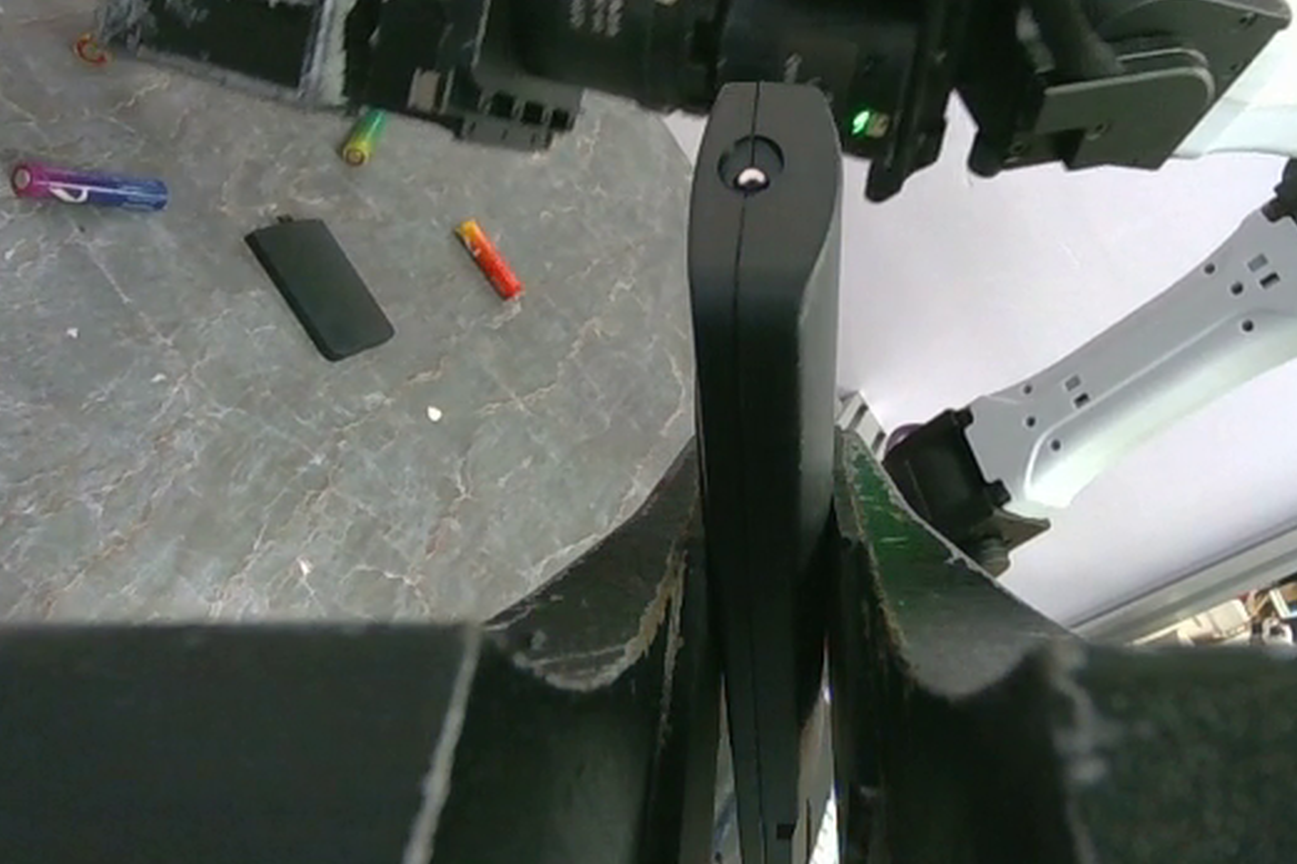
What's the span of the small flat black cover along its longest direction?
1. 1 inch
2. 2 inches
2.
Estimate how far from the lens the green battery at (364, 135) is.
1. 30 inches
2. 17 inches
2.
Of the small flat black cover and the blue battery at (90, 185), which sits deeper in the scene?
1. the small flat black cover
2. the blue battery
1.
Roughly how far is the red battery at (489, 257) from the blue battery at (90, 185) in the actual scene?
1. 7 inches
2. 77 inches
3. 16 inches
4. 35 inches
1.
